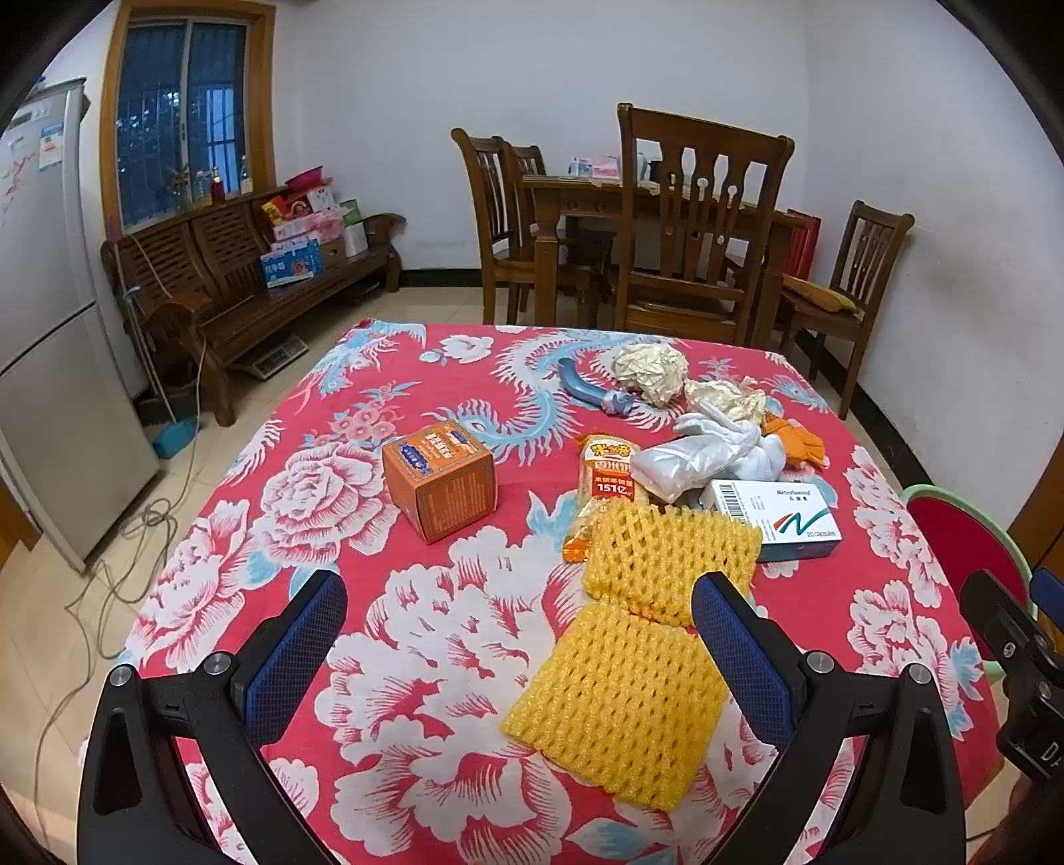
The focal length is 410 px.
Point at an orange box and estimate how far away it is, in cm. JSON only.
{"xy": [437, 470], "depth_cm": 20.8}
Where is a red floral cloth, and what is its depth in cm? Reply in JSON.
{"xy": [397, 761], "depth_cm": 13.0}
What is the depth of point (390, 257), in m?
2.372
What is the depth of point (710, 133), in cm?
61.6
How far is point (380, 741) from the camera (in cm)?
13.6
